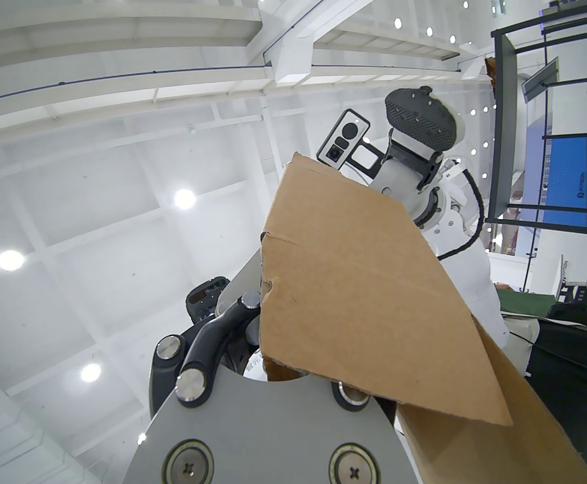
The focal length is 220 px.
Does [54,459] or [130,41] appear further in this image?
[54,459]

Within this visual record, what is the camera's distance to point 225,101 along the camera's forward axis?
3.459 metres

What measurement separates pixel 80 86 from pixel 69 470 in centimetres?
604.1

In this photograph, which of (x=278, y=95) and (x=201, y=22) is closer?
(x=201, y=22)

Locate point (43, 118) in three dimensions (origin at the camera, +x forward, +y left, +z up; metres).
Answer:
(2.511, 2.807, 1.476)

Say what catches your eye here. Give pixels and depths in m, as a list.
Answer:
- carton (357, 294): 0.072 m

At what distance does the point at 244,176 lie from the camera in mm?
3874

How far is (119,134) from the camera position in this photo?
10.161ft

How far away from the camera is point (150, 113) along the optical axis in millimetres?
3185

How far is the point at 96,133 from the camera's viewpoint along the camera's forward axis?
2.988m

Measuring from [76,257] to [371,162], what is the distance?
4.380 metres

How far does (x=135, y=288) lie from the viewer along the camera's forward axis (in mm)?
3711

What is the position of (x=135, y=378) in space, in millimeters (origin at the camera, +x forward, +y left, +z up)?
(3984, 2569, -2526)

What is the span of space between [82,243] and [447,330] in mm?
4354

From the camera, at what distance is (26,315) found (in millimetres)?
3257

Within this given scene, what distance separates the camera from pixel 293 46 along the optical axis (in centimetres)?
307.4

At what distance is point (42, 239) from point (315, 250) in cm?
449.6

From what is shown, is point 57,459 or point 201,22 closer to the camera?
point 201,22
